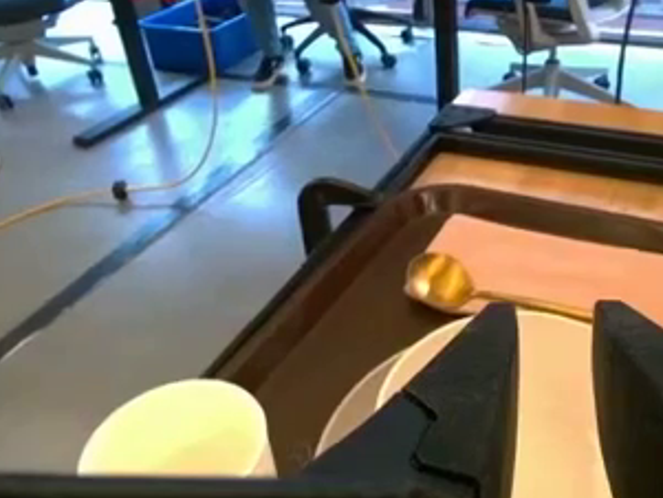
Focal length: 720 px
**From the viewpoint of this shot, is the point at x=397, y=444 under 0.03 meters away? Return a boolean.**
false

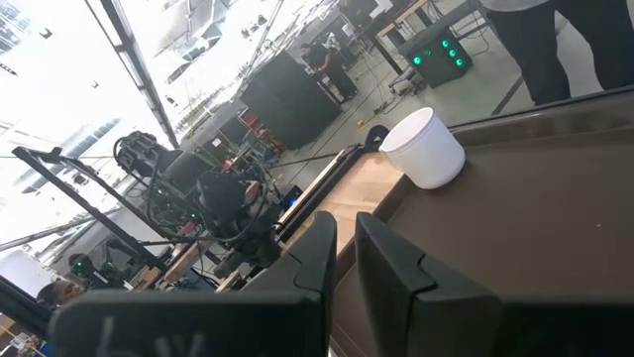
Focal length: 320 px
**From the viewpoint of this shot, is the point at x=536, y=201 under 0.5 meters away? Return a boolean.**
true

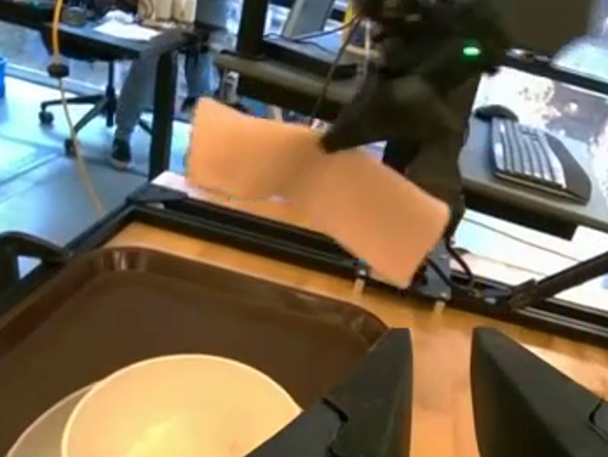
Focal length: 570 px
**From the viewpoint of this shot, is the point at x=554, y=180 under 0.4 meters away? Return a boolean.**
false

